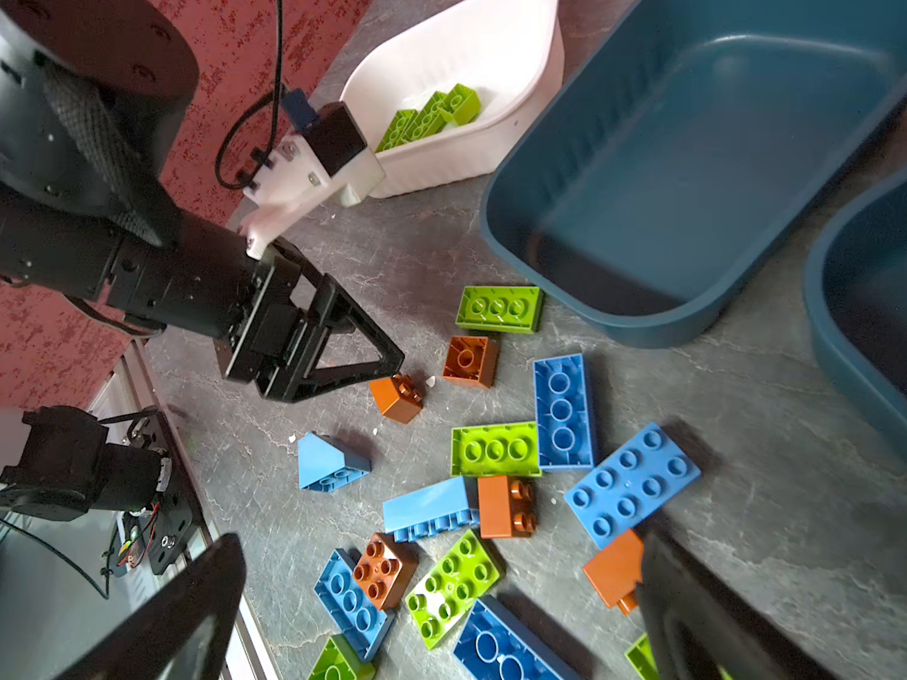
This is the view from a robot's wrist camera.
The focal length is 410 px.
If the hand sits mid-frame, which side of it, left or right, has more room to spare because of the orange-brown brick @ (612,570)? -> left
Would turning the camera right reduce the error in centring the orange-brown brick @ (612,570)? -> yes
